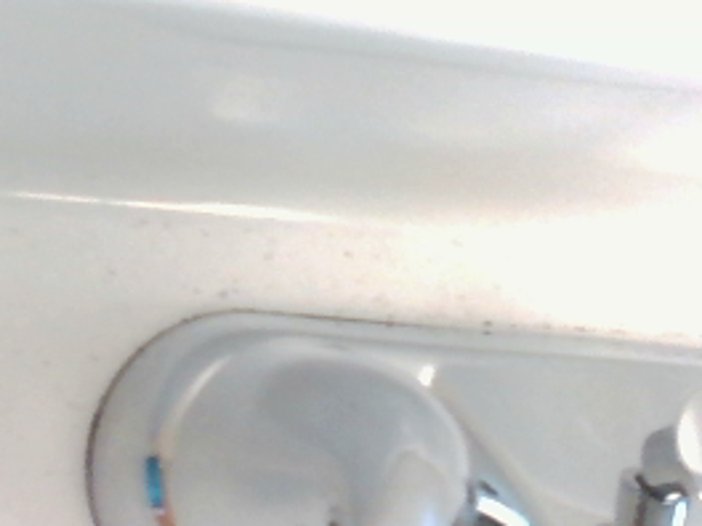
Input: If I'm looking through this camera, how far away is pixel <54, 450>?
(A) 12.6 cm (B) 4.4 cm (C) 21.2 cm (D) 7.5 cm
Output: C
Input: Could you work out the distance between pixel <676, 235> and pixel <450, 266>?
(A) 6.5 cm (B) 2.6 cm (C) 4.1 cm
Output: C
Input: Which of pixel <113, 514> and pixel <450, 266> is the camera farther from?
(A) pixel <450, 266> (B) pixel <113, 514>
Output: A
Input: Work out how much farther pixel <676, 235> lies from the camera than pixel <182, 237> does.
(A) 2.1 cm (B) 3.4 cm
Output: B
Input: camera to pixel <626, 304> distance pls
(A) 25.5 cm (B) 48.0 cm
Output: A
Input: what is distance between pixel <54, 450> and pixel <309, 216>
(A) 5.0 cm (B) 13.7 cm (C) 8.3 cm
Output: A
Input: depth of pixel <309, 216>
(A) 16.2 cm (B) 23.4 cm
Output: B
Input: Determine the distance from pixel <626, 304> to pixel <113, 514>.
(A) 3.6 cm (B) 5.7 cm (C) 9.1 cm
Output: C
